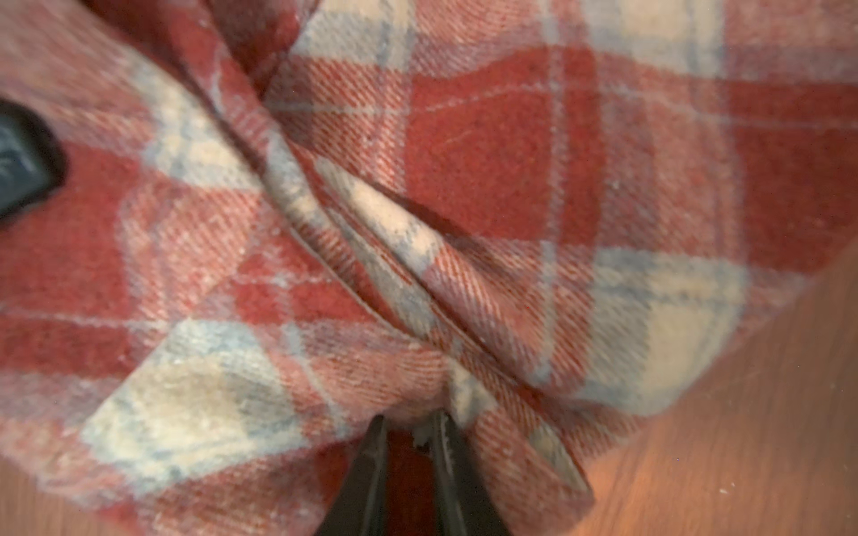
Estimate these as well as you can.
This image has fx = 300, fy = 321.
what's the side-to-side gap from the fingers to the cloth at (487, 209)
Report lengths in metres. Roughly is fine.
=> 0.02 m to the right.
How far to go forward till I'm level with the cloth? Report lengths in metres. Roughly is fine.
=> 0.03 m.
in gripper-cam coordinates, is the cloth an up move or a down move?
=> Up.
